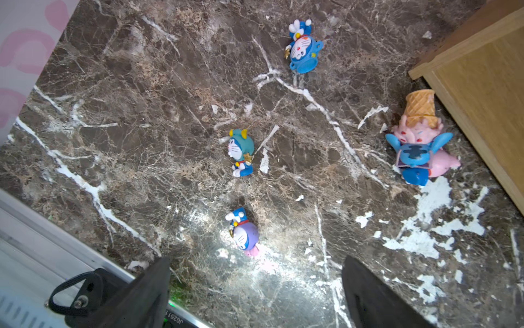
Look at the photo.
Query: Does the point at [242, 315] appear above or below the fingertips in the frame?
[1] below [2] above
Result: [1] below
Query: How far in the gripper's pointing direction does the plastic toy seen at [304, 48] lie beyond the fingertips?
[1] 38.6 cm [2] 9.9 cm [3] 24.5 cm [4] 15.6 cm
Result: [4] 15.6 cm
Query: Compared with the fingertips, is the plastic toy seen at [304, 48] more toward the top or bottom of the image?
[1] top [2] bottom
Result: [1] top
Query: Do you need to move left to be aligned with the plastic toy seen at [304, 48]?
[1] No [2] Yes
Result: [1] No
